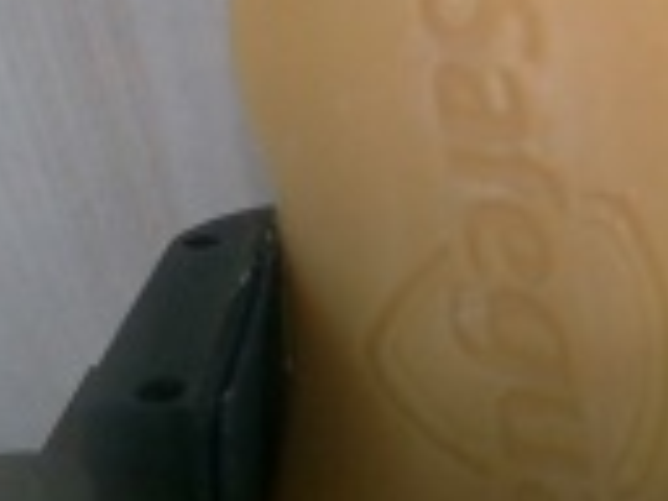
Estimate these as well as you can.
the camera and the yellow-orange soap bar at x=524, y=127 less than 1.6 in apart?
no
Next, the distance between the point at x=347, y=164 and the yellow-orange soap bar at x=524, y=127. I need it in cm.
1.3 cm or so.
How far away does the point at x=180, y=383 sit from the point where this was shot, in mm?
About 72 mm.
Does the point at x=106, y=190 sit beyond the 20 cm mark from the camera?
no
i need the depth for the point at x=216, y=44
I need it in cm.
It's 13.5 cm away.
